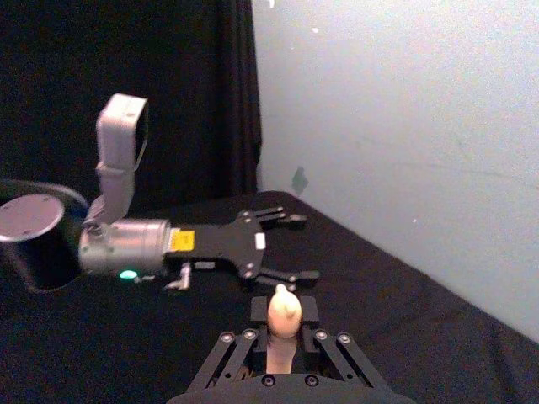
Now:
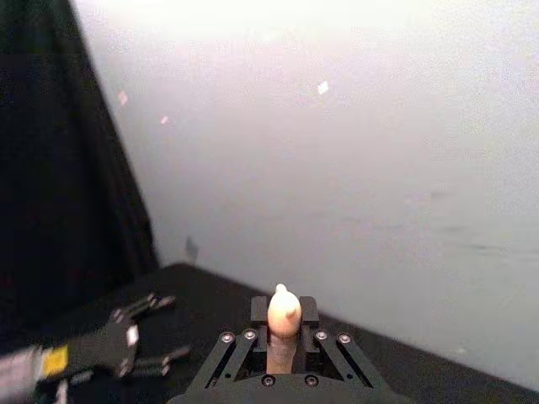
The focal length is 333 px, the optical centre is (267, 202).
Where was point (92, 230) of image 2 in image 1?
[206, 136]
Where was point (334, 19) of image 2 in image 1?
out of view
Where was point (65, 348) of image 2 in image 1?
[193, 230]
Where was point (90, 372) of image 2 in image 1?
[213, 264]
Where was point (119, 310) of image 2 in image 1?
[246, 212]
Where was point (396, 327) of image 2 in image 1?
out of view
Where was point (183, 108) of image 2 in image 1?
[344, 18]
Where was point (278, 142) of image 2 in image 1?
[469, 72]
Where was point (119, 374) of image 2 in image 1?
[244, 275]
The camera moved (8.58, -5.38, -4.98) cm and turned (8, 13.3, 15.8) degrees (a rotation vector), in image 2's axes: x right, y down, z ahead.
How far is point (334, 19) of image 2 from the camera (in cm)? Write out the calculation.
Same point in image 1: out of view, so can't triangulate
Estimated depth ≈ 38.6 cm
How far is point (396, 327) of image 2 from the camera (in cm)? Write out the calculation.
Same point in image 1: out of view, so can't triangulate
Estimated depth ≈ 47.3 cm
